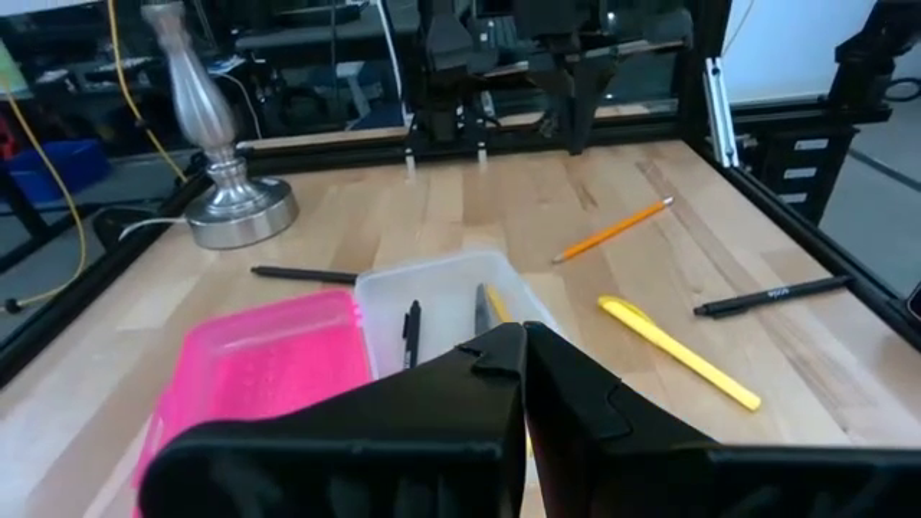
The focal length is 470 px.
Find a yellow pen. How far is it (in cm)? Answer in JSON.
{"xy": [612, 304], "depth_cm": 39.2}
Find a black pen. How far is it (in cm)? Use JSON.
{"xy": [724, 308], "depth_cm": 38.0}
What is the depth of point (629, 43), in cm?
36.3
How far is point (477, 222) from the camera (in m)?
0.55
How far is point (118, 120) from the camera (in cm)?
314.8
